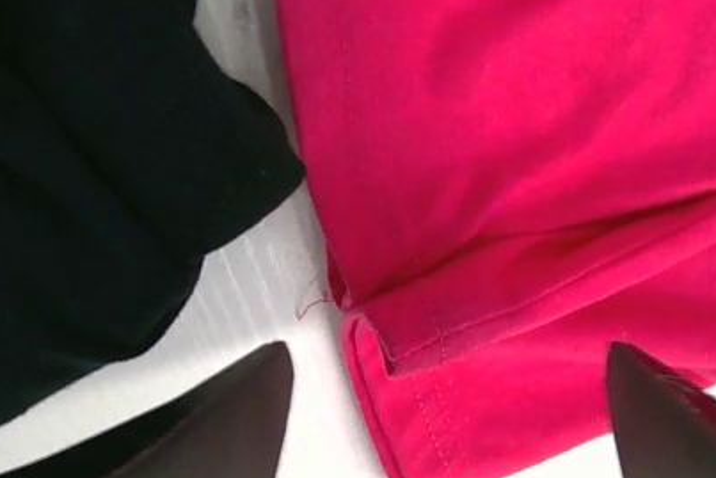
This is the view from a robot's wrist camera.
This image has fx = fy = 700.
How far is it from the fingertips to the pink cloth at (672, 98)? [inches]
3.9 in.

